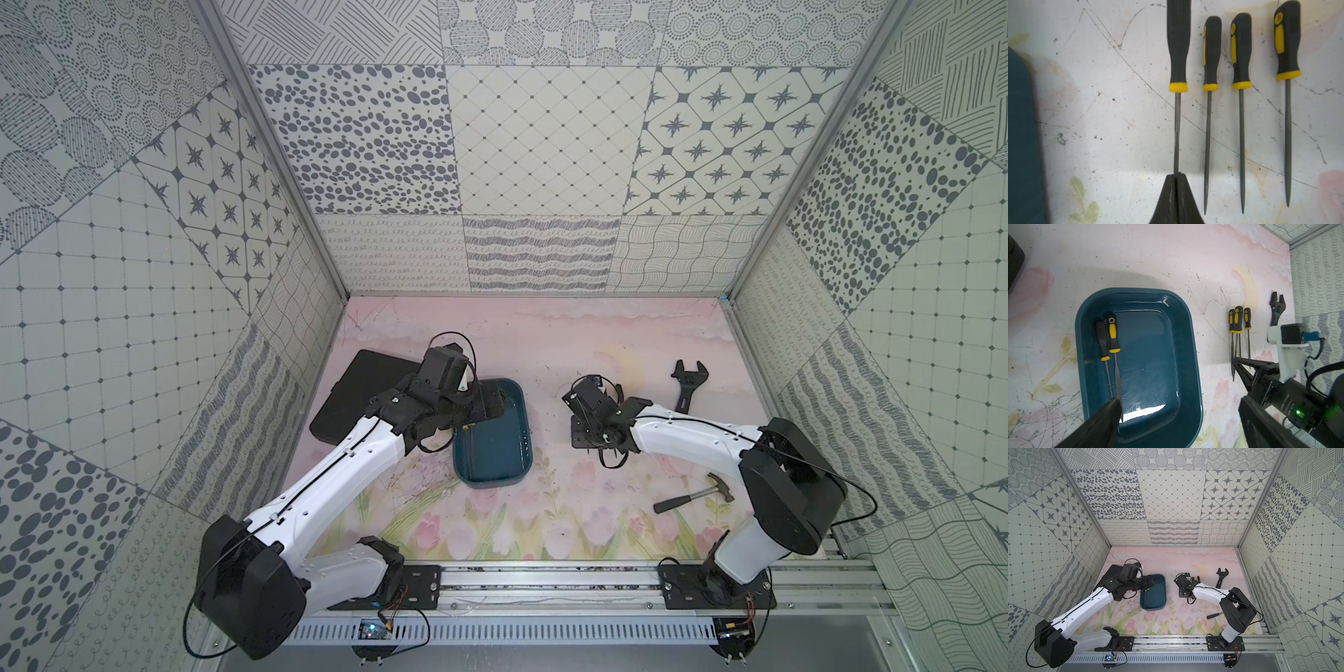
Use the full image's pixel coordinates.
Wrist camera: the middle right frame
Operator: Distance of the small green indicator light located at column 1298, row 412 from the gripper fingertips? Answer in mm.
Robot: 211 millimetres
